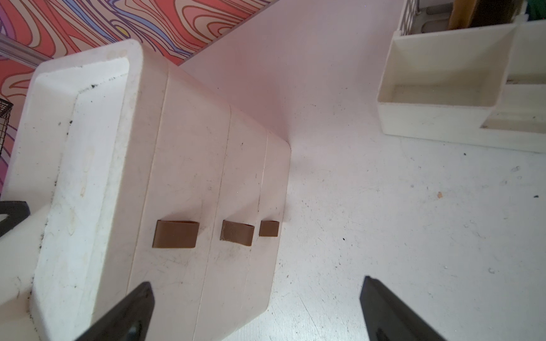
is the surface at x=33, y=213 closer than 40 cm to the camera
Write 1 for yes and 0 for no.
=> 1
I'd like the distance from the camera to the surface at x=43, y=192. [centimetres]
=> 24.2
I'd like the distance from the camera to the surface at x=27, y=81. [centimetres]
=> 52.7
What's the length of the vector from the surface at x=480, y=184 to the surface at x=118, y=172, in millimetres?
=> 338
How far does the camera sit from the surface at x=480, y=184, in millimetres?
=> 240
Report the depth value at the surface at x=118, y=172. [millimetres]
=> 133
